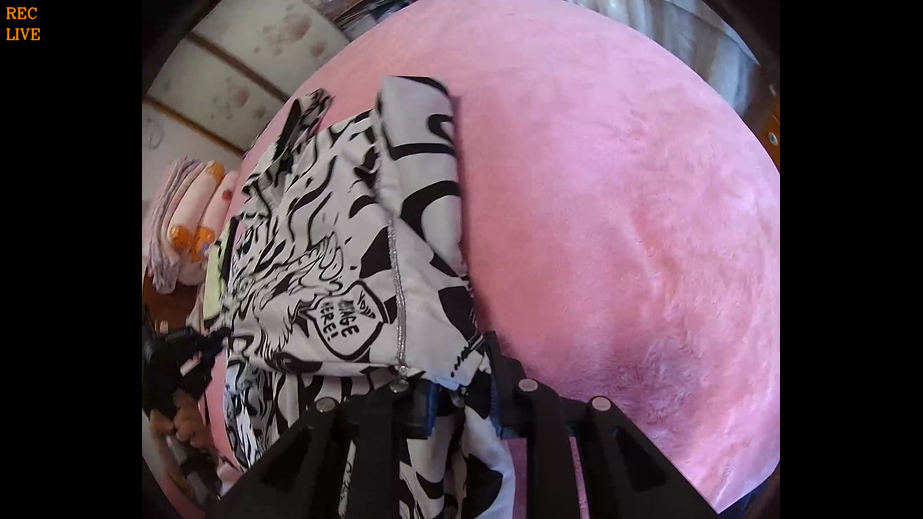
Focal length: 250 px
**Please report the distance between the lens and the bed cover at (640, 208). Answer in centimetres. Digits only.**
11.5

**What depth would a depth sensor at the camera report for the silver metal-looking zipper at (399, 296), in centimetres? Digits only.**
11.1

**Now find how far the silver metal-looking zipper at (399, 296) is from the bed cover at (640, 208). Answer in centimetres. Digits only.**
14.5

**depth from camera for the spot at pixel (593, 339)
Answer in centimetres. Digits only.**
11.0

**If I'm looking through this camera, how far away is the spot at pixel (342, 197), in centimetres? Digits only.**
20.2

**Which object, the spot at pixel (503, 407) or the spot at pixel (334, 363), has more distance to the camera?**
spot at pixel (334, 363)

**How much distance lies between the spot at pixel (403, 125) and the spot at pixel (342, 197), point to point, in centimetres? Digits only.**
9.0

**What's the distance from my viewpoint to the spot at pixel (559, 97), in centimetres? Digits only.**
15.0

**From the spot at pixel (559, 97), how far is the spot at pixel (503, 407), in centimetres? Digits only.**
21.4

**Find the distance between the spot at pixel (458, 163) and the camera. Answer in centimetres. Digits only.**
17.3

